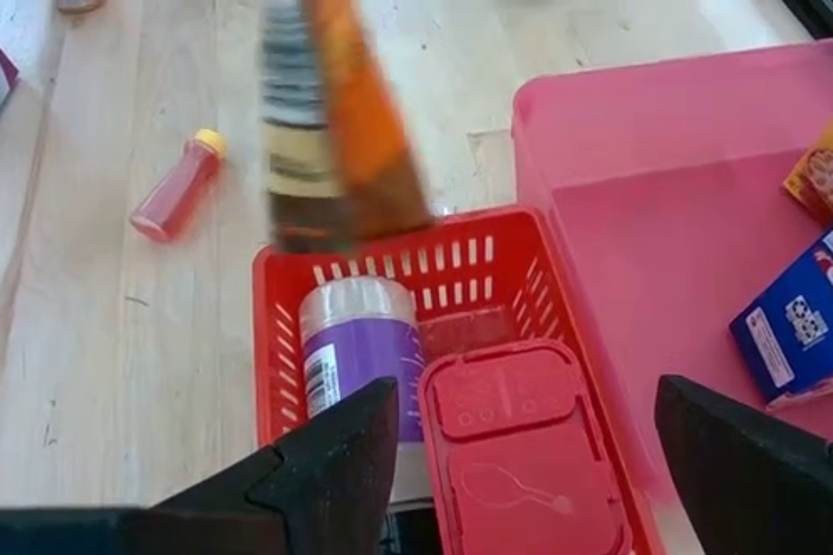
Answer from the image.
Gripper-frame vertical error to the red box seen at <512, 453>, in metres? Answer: Down by 0.031 metres
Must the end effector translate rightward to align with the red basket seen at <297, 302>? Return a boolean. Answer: False
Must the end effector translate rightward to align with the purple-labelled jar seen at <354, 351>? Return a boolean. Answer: False
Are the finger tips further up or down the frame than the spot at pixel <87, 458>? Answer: Up
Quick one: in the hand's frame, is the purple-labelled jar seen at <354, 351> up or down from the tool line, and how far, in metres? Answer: Down by 0.028 metres
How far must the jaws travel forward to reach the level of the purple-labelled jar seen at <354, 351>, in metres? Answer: 0.081 metres
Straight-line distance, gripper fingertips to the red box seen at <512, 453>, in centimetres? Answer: 3.9 centimetres
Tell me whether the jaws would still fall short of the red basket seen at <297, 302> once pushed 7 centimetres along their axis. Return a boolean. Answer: True
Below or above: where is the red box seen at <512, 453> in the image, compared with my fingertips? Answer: Below
